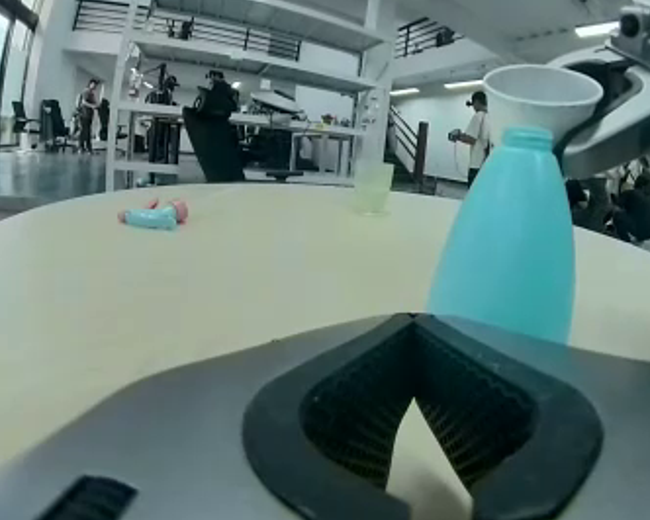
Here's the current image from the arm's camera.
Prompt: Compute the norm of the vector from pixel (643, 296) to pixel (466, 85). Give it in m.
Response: Just about 5.459 m.

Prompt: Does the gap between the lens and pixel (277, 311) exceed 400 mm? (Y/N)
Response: N

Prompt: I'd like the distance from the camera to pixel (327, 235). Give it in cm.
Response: Approximately 41.7 cm.

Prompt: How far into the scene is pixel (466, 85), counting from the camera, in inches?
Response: Maybe 163.5 in.

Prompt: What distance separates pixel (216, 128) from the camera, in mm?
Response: I'd estimate 1588 mm.

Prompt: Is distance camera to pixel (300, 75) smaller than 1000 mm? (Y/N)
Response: N

